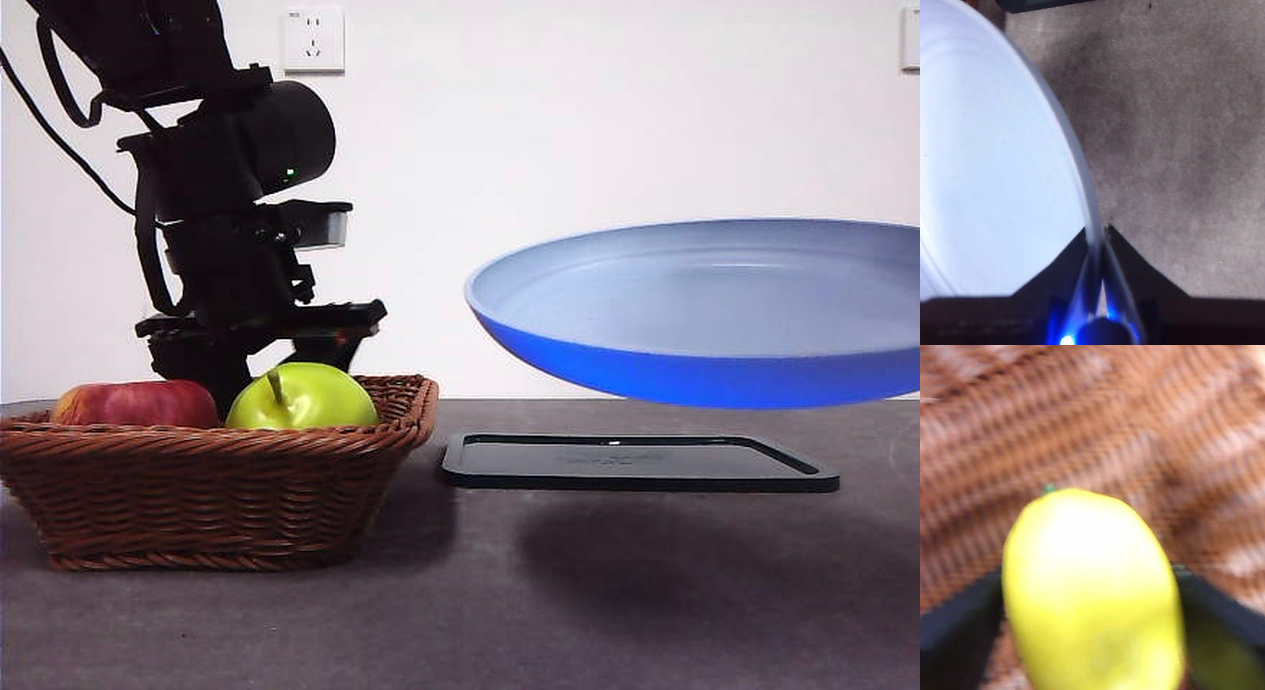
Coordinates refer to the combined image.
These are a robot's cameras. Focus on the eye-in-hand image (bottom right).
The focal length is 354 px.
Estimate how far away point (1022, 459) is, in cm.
15.9
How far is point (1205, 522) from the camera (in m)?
0.151
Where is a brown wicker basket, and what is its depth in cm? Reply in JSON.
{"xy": [950, 432], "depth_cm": 15.8}
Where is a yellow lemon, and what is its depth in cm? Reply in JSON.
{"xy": [1090, 588], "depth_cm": 9.7}
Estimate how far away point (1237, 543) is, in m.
0.144
